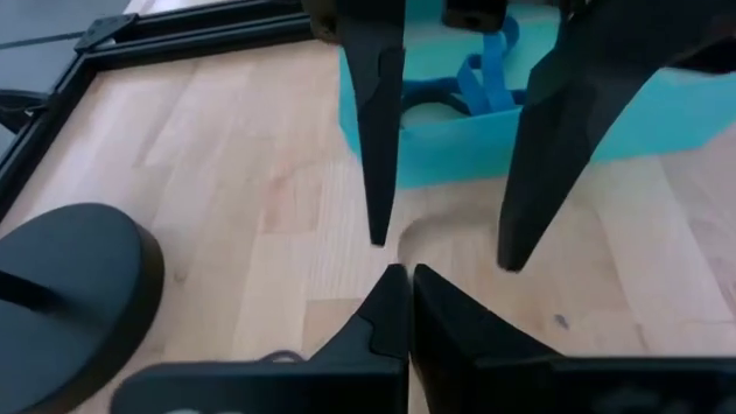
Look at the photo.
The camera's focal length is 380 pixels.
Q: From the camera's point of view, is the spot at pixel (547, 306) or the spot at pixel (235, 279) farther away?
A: the spot at pixel (235, 279)
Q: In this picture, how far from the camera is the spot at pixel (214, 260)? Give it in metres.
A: 0.27m
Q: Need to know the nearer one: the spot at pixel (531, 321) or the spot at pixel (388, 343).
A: the spot at pixel (388, 343)
